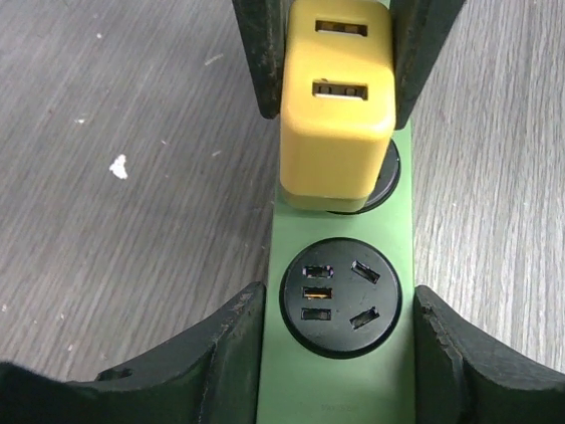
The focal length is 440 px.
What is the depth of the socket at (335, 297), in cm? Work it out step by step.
Real size ≈ 3.5 cm
Edges: (280, 297), (400, 297)
Size in pixels = 400 − 280 = 120 px
Depth = focal length × real size ÷ size in pixels = 440 × 3.5 ÷ 120 = 12.8 cm
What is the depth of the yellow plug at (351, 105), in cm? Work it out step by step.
Real size ≈ 2.5 cm
Edges: (282, 103), (395, 107)
Size in pixels = √((395 − 282)² + (107 − 103)²) = 113 px
Depth = focal length × real size ÷ size in pixels = 440 × 2.5 ÷ 113 = 9.7 cm
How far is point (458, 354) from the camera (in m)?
0.087
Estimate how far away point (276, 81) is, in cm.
10.2
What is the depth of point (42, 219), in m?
0.159
